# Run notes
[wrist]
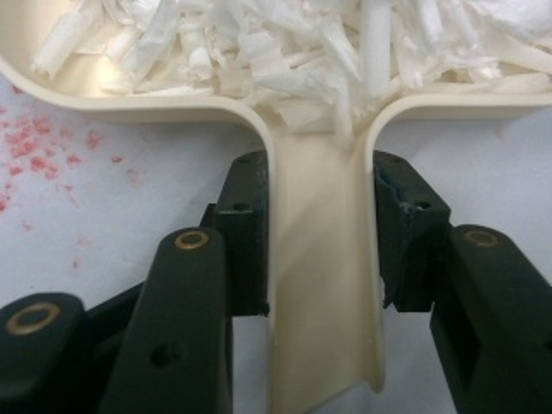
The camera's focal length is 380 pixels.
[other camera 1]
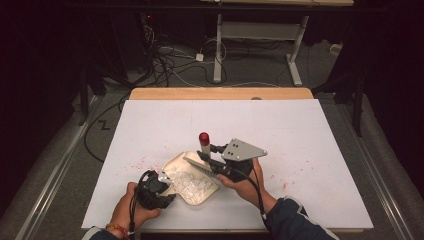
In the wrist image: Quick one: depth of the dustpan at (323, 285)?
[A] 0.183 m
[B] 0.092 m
[B]
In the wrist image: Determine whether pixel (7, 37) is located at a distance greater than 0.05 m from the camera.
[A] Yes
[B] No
[A]
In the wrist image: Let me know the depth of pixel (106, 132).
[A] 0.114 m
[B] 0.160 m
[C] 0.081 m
[A]
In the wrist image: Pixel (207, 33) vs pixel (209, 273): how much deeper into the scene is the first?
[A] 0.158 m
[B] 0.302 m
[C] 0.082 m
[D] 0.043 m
[D]
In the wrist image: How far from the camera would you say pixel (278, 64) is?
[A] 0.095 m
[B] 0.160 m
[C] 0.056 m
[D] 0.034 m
[A]
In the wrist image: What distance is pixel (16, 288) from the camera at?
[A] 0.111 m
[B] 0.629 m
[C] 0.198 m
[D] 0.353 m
[A]
